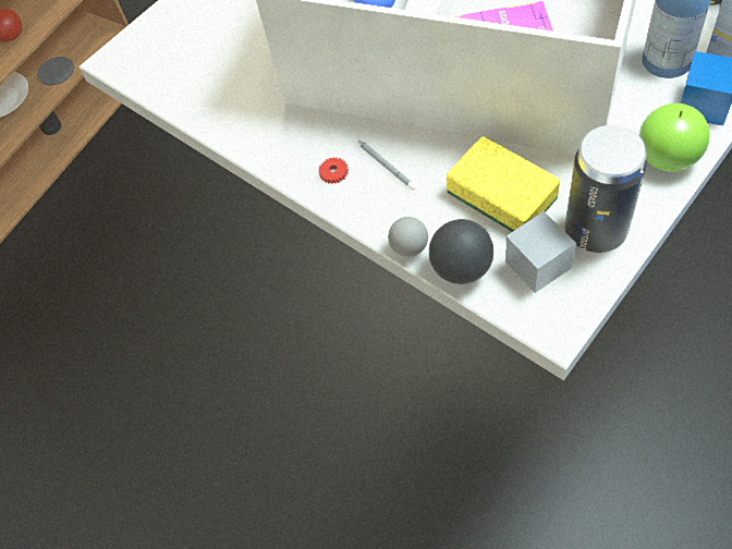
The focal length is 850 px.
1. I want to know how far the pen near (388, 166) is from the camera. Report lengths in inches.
38.1
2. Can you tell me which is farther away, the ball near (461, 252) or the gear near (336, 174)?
gear
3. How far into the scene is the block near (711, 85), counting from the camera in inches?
36.0
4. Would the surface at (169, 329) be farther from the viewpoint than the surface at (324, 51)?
Yep
